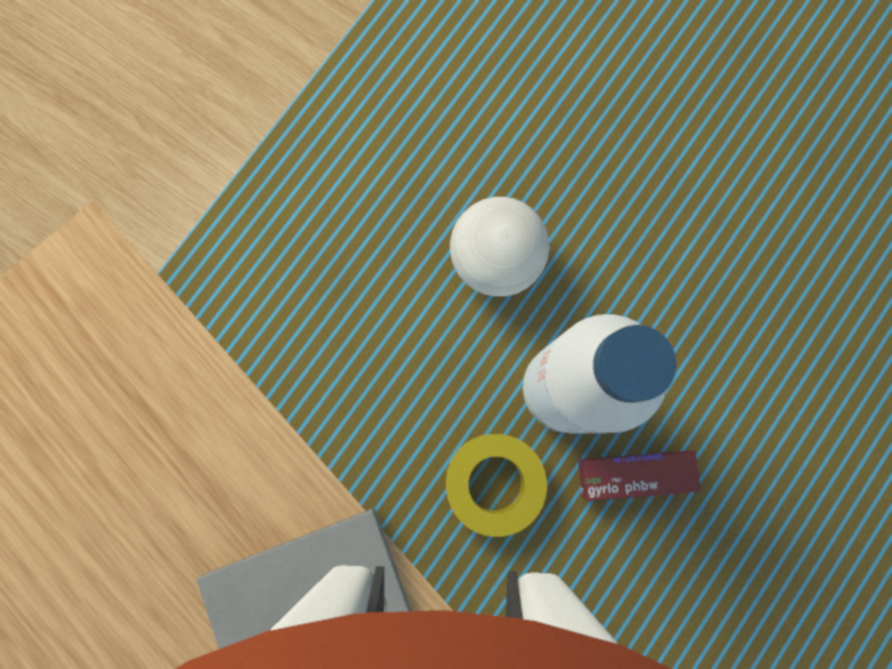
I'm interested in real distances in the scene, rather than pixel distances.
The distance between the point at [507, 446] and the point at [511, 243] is 11.5 cm.
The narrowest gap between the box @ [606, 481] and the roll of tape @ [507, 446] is 2.2 cm.
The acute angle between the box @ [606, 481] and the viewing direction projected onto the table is 81°.
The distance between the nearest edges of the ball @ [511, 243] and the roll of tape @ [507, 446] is 7.9 cm.
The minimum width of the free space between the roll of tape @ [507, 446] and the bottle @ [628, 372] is 1.6 cm.
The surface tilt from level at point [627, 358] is 0°.
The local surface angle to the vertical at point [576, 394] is 24°.
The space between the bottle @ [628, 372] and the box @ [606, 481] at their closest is 1.6 cm.
